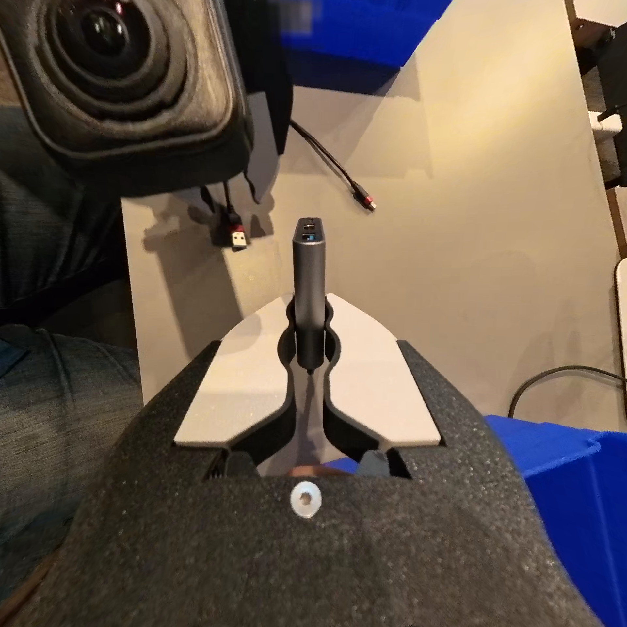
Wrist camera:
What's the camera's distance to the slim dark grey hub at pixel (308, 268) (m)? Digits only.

0.089

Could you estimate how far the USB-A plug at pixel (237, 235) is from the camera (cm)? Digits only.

22.2

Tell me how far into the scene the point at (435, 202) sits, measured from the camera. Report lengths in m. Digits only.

0.287

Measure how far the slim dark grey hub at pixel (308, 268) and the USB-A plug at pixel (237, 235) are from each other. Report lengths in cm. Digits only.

15.5

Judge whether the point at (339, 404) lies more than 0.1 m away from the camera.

No

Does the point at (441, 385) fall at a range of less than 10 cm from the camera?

Yes

